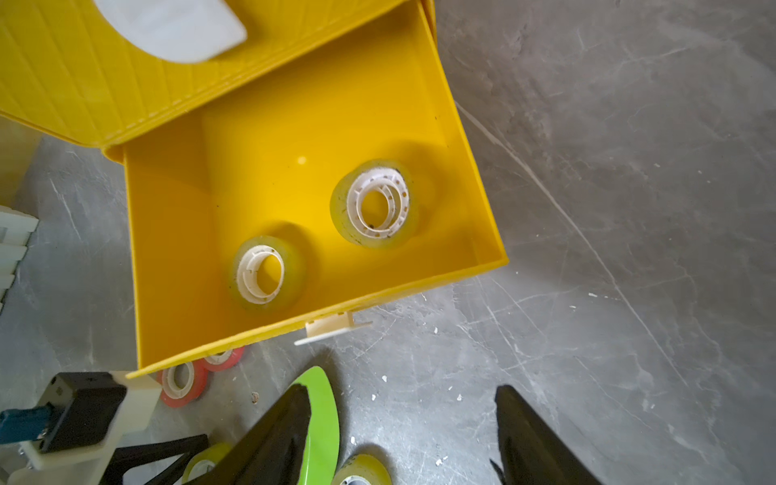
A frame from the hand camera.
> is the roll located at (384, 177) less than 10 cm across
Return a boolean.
True
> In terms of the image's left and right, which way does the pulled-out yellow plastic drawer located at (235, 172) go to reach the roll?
Right
